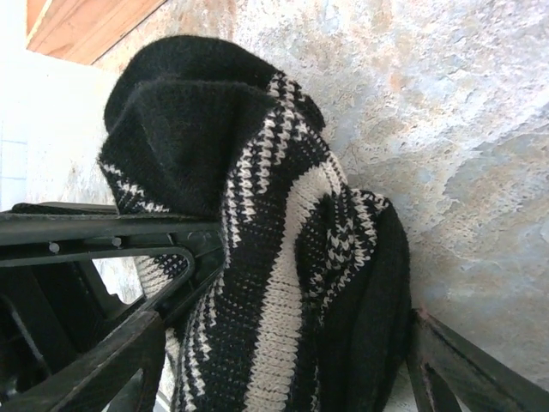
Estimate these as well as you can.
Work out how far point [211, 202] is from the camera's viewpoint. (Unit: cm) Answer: about 9.0 cm
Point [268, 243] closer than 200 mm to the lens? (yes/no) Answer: yes
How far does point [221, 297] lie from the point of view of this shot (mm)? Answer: about 80 mm
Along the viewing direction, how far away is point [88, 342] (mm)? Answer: about 123 mm
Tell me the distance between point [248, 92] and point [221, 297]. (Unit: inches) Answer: about 2.0 in
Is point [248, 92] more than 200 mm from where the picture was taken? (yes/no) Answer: no
